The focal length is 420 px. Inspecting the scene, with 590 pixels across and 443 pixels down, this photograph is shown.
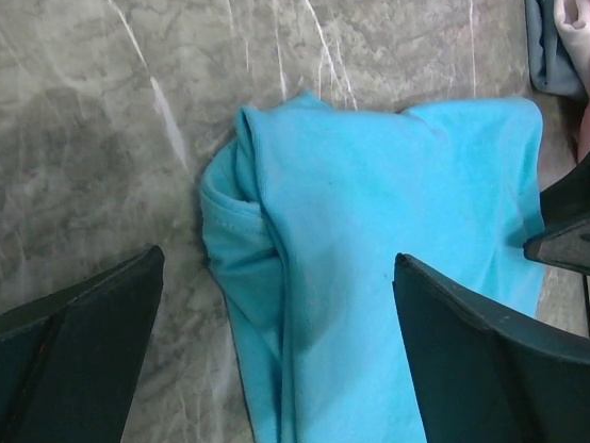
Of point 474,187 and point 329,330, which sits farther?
point 474,187

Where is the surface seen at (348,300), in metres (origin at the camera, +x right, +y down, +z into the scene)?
(0.024, 0.036, 0.188)

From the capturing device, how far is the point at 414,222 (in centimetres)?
22.8

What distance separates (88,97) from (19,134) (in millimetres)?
25

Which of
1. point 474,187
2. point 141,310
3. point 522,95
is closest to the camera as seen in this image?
point 141,310

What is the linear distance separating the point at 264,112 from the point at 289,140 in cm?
1.5

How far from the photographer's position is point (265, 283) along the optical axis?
17.0 cm

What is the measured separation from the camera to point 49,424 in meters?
0.083

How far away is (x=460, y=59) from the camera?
30.7 centimetres

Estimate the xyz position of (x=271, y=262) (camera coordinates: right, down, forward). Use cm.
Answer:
(-1.0, 1.6, 16.8)

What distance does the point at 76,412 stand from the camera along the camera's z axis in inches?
3.66

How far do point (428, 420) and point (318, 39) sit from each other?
0.580ft

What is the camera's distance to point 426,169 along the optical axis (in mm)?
235

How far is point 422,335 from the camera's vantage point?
0.117 m

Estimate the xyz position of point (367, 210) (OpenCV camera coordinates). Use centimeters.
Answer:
(3.5, -0.5, 20.1)

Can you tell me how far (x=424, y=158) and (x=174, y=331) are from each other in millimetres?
161

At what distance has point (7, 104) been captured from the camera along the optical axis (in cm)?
12.3

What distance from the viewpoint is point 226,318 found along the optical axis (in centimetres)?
17.4

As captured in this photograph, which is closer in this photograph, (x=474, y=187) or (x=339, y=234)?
(x=339, y=234)

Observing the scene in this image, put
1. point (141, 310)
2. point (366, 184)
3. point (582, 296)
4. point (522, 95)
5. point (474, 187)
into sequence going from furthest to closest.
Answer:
point (582, 296), point (522, 95), point (474, 187), point (366, 184), point (141, 310)

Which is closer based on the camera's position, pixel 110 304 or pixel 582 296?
pixel 110 304

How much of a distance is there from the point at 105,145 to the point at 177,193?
0.031m

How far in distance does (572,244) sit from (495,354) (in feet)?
0.785
